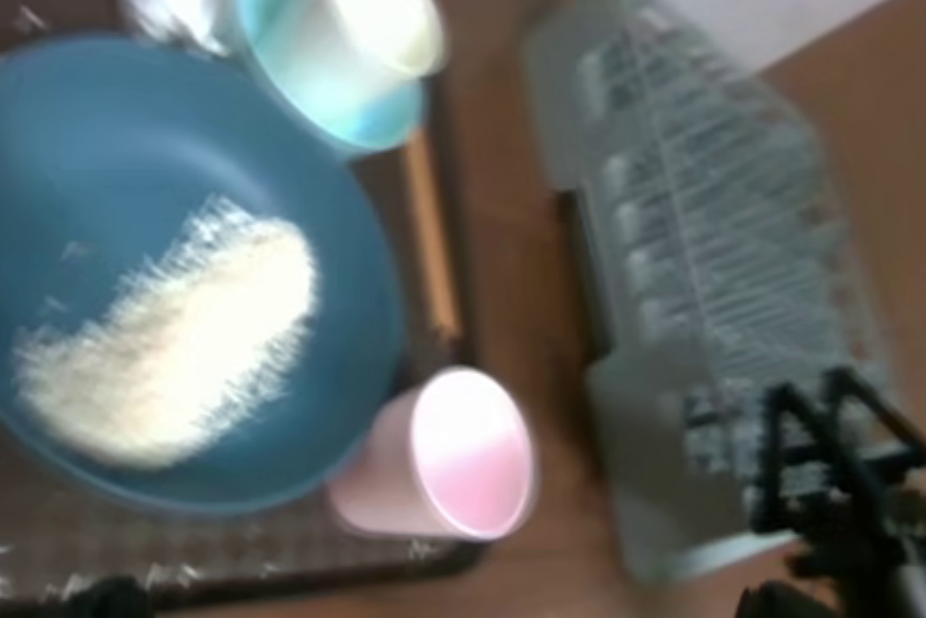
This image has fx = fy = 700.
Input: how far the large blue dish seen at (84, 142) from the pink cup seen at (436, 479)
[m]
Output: about 0.214 metres
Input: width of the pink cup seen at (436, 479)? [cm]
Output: about 8.2 centimetres
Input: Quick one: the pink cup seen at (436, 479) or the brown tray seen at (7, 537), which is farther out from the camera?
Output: the pink cup
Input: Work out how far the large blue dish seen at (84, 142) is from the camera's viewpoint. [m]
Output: about 0.304 metres
